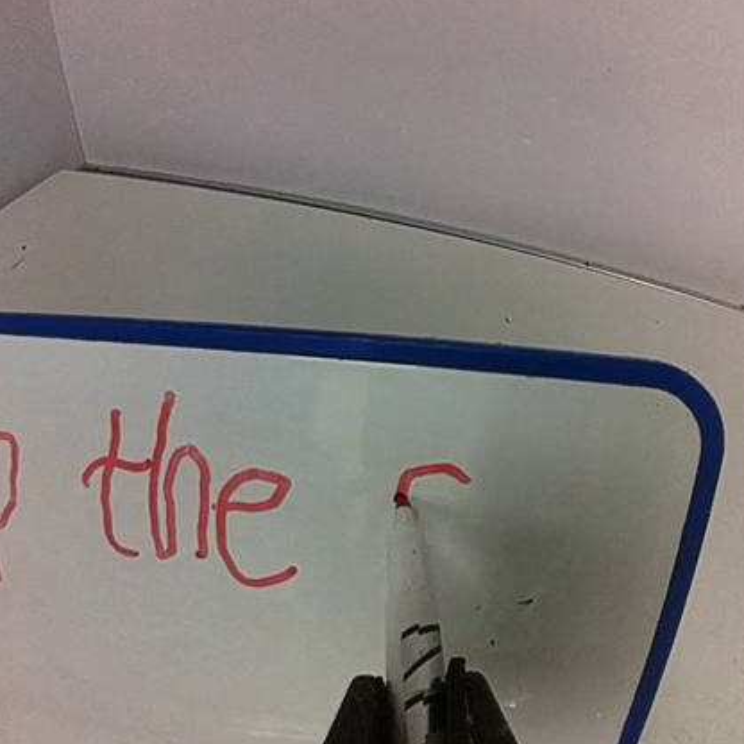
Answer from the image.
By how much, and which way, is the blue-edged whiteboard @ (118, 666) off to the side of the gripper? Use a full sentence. I need to move sideways to line up with the blue-edged whiteboard @ (118, 666), and the move is 9.6 cm to the left.
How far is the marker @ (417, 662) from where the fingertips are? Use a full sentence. The marker @ (417, 662) is located 1.1 cm from the end effector's fingertips.
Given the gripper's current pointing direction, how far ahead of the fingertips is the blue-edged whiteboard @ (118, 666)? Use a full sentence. Along the tool axis, the blue-edged whiteboard @ (118, 666) sits beyond the tool tip by 5.1 cm.
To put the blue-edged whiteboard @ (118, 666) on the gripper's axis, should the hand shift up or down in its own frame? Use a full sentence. In the gripper frame, pointing straight at the blue-edged whiteboard @ (118, 666) requires the gripper to move down.
